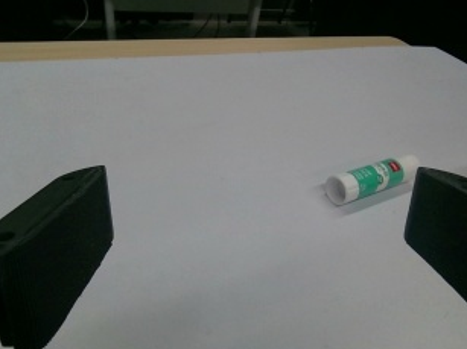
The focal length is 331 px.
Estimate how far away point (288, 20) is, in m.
2.520
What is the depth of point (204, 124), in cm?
33.3
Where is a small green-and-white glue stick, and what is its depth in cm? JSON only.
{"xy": [370, 178], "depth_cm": 28.0}
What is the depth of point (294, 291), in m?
0.218
